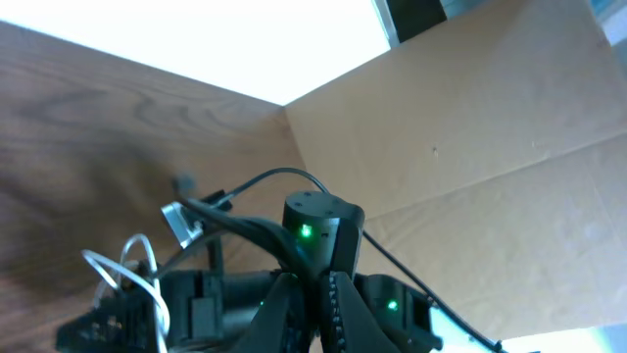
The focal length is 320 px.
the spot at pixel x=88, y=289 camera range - 32.2 cm.
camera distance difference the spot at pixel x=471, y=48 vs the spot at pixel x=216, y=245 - 28.2 cm.
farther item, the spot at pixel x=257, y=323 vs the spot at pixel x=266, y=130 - The spot at pixel x=266, y=130.
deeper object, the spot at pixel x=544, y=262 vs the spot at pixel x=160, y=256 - The spot at pixel x=544, y=262.
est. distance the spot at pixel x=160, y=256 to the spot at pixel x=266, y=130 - 48.5 cm.
